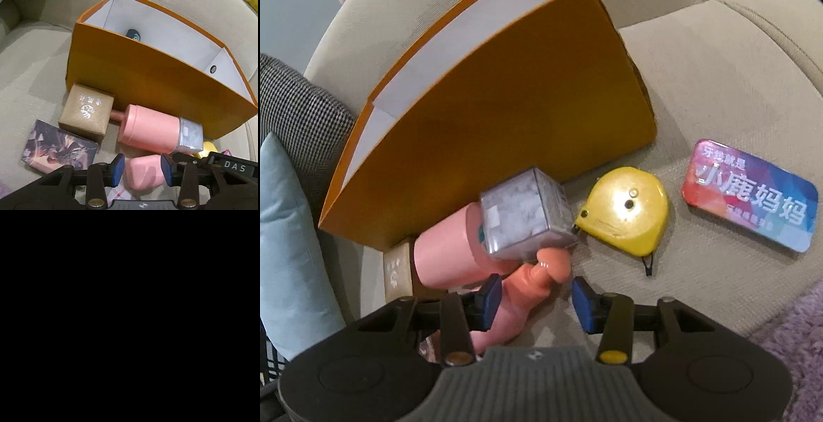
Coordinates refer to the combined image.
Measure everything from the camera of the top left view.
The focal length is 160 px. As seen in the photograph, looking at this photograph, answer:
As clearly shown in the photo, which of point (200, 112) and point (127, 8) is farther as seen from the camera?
point (127, 8)

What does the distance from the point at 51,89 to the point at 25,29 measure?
0.634 ft

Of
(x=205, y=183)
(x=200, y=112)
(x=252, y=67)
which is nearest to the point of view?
(x=205, y=183)

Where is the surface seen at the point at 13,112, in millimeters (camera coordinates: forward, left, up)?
(173, 159, -5)

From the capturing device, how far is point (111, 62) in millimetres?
159

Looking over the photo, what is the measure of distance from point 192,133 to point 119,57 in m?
0.14

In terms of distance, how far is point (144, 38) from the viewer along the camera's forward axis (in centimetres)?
33.3

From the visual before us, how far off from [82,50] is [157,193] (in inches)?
7.73

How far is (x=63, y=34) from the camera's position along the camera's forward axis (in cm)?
28.8

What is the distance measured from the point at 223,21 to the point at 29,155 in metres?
0.45

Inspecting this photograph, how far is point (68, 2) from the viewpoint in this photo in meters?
0.28

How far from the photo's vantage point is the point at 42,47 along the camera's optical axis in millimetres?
248

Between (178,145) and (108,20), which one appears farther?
(108,20)

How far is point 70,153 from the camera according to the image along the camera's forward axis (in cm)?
15.1

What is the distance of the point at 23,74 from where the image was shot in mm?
207

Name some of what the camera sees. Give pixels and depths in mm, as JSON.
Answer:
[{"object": "small pink rounded case", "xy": [142, 173], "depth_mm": 155}, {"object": "tan square gift box", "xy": [86, 111], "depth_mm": 161}, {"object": "beige sofa cushion", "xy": [16, 80], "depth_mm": 197}, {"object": "pink dumbbell", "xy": [148, 126], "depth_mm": 173}, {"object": "purple printed flat box", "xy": [58, 147], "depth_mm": 149}]

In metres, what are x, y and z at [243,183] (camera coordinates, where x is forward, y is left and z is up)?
(0.062, -0.063, -0.043)

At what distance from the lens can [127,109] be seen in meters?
0.18
